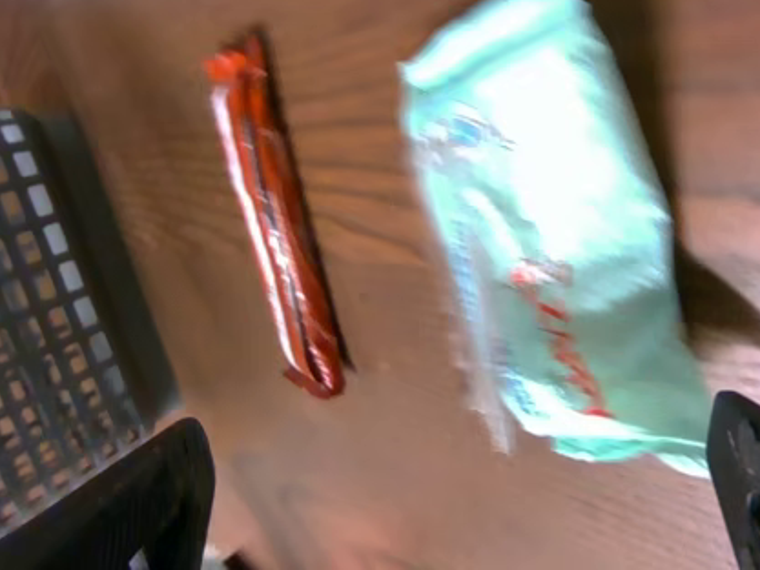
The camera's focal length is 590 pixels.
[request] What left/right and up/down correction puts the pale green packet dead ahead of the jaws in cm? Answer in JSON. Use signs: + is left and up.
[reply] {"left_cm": -2.3, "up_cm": 2.3}
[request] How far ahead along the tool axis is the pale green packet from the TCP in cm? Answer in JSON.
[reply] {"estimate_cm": 6.4}
